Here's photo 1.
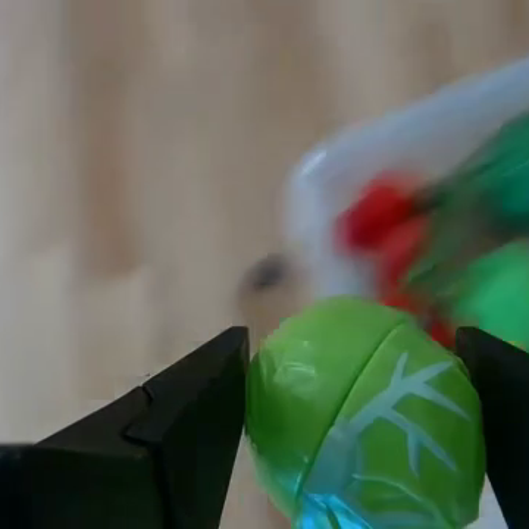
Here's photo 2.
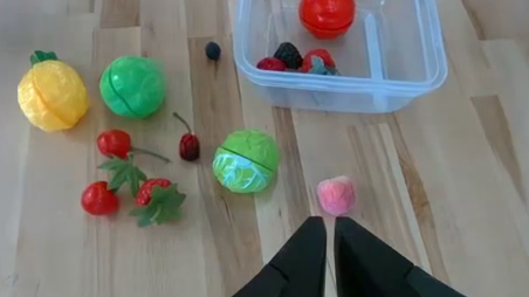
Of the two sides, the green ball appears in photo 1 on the right.
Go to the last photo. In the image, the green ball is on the left.
